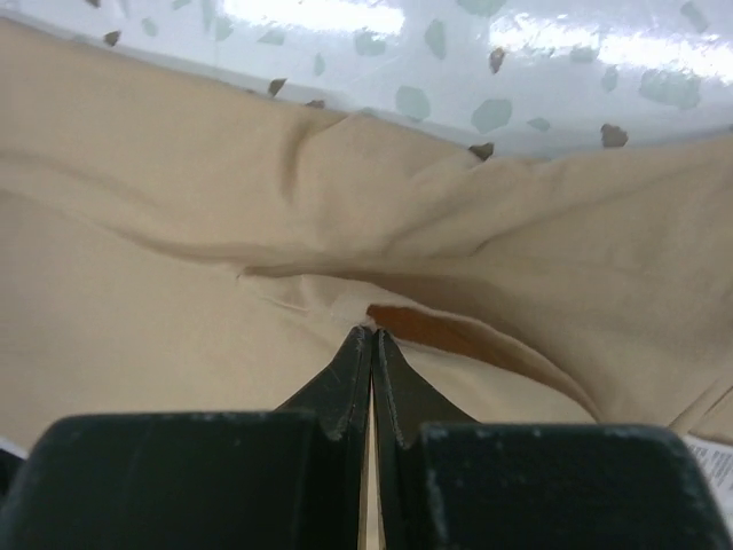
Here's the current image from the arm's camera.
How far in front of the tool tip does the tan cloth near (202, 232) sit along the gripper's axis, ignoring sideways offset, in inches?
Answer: 3.6 inches
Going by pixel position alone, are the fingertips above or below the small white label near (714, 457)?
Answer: above
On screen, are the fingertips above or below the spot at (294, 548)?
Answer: above
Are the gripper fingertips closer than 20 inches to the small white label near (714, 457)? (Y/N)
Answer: Y
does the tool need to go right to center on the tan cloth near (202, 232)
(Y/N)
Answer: N
